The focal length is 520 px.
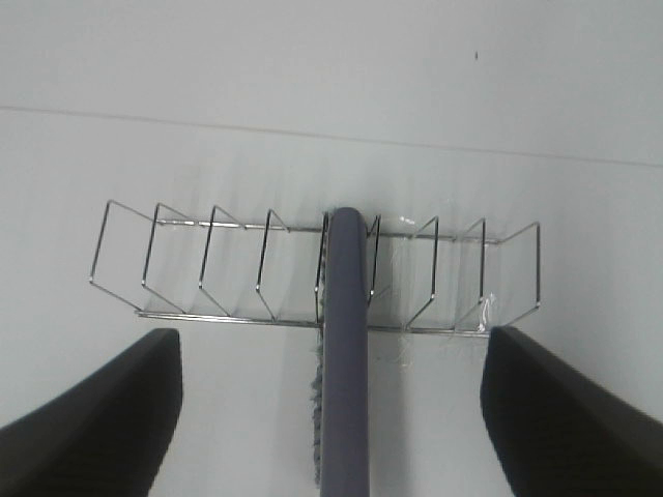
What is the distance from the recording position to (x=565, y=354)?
42.3 cm

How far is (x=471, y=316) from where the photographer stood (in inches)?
17.00

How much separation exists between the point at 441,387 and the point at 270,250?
0.181m

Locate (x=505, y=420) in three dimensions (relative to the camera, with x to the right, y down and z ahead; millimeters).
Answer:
(33, 36, 99)

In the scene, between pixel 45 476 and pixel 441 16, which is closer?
pixel 45 476

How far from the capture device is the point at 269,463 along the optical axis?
1.326 ft

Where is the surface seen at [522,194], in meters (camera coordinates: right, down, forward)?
(0.168, -0.032, 0.459)

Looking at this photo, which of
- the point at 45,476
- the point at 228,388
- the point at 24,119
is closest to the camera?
the point at 45,476

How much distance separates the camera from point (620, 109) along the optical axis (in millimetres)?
480

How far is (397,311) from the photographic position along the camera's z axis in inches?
17.08

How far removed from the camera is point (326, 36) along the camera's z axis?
0.502 metres

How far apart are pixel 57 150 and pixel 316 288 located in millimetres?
267

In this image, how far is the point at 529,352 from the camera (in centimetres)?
10.0

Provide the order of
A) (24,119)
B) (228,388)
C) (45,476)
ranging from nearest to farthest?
1. (45,476)
2. (228,388)
3. (24,119)

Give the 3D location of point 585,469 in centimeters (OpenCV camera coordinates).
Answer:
(3.5, 3.3, 7.3)

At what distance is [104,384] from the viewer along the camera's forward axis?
89 millimetres

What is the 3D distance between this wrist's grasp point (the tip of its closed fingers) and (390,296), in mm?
321

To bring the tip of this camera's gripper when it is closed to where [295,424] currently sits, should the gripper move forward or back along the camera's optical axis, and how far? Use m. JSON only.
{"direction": "forward", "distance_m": 0.292}

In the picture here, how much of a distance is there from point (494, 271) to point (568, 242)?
0.069 metres

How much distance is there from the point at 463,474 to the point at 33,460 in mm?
394

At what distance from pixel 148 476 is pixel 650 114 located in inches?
20.67

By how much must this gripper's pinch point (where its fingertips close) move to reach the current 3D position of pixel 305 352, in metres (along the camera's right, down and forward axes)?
(-0.022, 0.069, 0.306)

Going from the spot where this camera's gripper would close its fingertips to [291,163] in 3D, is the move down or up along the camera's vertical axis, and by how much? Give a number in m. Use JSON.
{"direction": "up", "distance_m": 0.093}

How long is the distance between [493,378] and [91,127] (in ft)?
1.537

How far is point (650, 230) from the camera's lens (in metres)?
0.448

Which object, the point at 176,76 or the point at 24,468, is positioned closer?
the point at 24,468

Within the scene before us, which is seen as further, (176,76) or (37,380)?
(176,76)
